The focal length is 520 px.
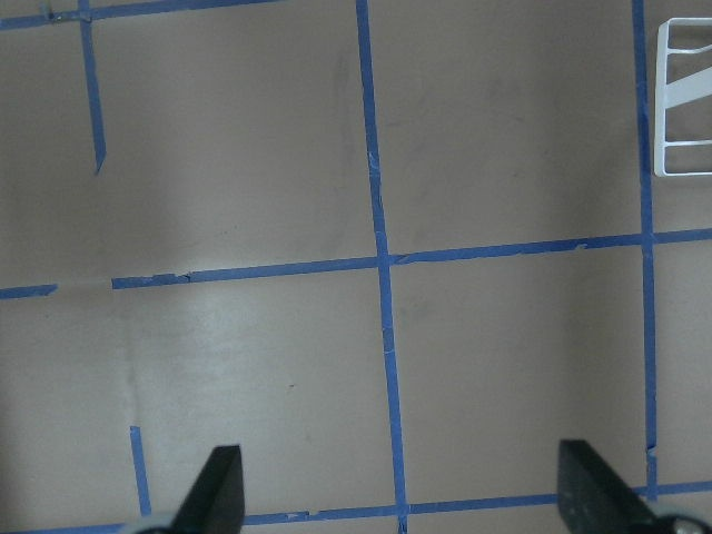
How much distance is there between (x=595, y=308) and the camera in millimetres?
474

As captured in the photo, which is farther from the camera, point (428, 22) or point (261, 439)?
point (261, 439)

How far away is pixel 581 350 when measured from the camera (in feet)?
1.57

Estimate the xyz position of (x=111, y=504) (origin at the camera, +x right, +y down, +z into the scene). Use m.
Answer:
(-0.240, 0.231, 0.502)

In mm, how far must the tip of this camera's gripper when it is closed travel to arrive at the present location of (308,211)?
333

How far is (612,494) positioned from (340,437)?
15.69 inches

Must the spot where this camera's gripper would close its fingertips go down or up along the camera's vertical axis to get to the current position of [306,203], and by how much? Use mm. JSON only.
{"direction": "up", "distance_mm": 116}

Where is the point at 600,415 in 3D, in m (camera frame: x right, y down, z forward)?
(0.226, 0.139, 0.484)

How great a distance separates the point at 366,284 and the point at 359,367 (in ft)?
0.26

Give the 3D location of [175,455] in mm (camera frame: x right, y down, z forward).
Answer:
(-175, 181, 495)

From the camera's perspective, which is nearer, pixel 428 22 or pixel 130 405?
pixel 428 22

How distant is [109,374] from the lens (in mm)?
489

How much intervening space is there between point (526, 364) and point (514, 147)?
0.651 feet

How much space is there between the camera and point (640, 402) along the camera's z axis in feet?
1.58

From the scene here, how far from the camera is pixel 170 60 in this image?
459mm

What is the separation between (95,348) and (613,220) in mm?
492

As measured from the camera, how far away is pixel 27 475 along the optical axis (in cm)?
50.1

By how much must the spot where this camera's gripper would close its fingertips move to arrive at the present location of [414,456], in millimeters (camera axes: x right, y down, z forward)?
(41, 122, 331)

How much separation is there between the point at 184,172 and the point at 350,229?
15.9 cm

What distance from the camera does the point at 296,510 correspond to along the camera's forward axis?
49.9 cm

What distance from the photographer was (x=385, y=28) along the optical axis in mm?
452

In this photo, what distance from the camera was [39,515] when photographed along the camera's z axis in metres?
0.51

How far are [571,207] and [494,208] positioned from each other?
0.07 m

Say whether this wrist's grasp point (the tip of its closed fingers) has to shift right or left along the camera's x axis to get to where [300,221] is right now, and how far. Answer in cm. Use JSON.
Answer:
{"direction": "left", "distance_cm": 6.4}
